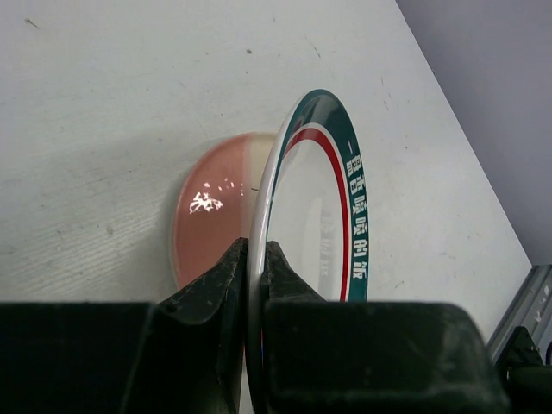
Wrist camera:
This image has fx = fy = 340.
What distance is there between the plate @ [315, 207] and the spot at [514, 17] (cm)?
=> Close to 58.6 centimeters.
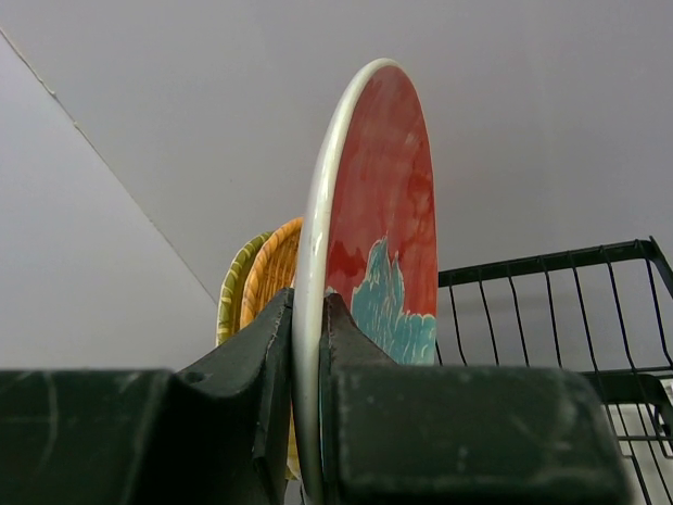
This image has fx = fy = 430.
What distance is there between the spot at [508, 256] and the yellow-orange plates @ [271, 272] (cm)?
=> Close to 25.0 centimeters.
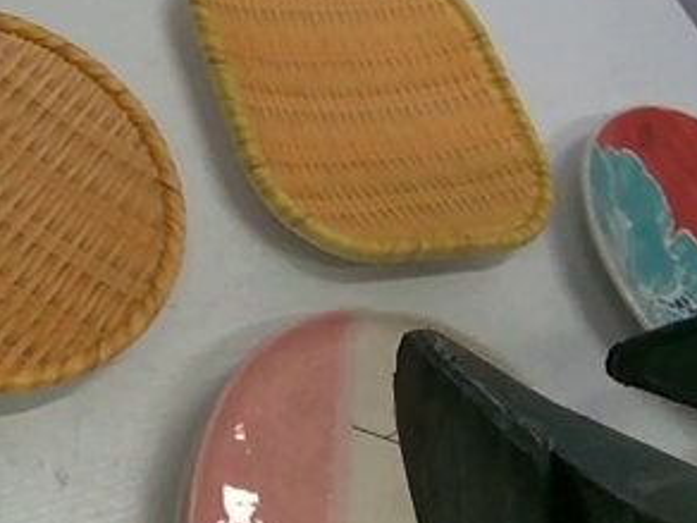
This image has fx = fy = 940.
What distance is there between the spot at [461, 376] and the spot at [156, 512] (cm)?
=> Close to 26.0 centimeters.
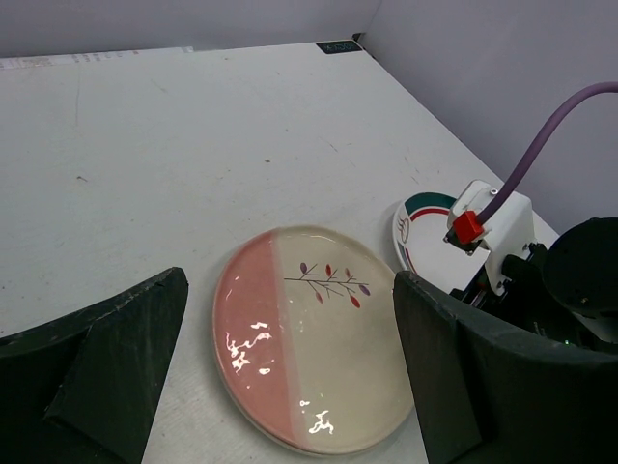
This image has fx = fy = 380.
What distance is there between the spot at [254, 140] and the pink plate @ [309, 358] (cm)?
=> Close to 28.7 centimeters.
